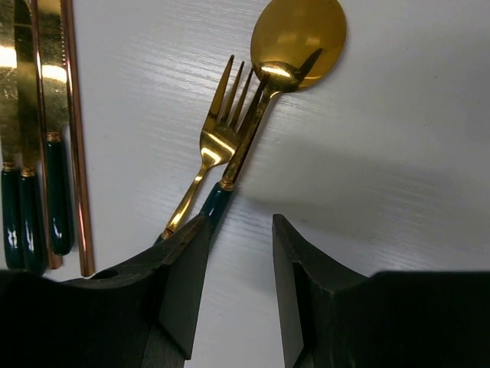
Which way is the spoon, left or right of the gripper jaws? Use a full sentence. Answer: With respect to the fingers, the spoon is located on the right.
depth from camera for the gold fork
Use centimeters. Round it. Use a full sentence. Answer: The gold fork appears at a camera distance of 15 centimetres.
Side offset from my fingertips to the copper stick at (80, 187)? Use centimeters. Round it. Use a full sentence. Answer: For the fingers to line up with the copper stick at (80, 187), the hand should shift 11 centimetres to the left.
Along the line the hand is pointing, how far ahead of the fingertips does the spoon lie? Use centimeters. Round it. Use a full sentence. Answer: Along the tool axis, the spoon sits beyond the tool tip by 5 centimetres.
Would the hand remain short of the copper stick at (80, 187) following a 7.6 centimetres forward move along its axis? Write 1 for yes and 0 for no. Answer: 0
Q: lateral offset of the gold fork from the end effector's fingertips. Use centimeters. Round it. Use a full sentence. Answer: The lateral shift required before the jaws line up with the gold fork is 1 centimetre to the left.
